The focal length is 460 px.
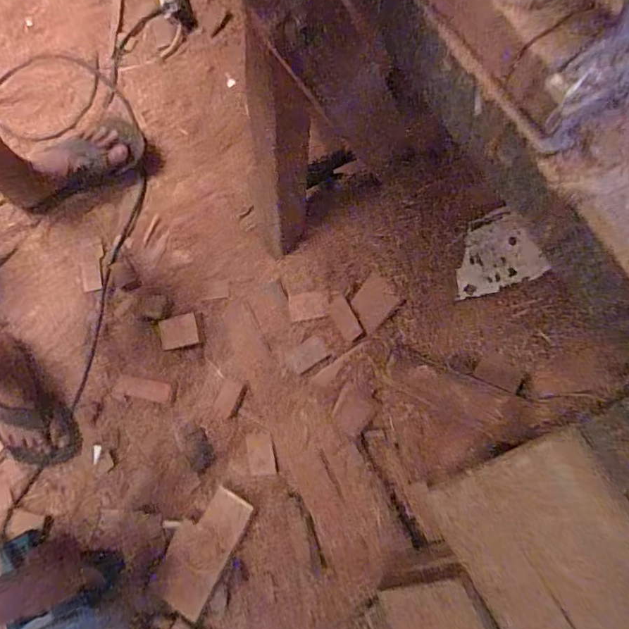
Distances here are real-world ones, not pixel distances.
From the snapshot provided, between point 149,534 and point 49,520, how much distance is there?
0.190 m

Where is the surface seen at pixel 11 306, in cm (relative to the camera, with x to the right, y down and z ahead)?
(-58.2, -1.6, 88.4)

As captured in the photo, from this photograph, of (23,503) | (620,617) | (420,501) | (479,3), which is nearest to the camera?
(479,3)

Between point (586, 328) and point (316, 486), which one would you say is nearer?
point (586, 328)

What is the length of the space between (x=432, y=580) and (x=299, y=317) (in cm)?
39.8

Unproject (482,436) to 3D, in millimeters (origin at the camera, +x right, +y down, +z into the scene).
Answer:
(210, 152, 587)

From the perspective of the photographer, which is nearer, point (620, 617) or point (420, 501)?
point (620, 617)

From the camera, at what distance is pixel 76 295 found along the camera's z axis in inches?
34.78

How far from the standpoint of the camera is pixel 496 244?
55.6 cm

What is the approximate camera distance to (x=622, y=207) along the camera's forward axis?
0.712 feet

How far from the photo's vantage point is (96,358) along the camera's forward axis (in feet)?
2.799

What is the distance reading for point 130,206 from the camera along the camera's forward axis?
3.072ft

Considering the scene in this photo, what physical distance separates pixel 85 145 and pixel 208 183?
0.775 feet

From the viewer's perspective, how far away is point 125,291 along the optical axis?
0.880 m

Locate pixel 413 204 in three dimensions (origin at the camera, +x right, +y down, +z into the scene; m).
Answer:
(0.130, -0.145, 0.610)

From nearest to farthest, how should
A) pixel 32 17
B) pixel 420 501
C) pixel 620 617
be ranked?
pixel 620 617, pixel 420 501, pixel 32 17

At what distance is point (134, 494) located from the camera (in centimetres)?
80.1

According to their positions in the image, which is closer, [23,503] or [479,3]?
[479,3]

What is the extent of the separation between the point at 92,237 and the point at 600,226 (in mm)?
906

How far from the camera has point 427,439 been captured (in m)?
0.658

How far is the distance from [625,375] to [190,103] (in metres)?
0.937

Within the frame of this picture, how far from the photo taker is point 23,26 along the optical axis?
40.82 inches

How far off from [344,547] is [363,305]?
0.353 m
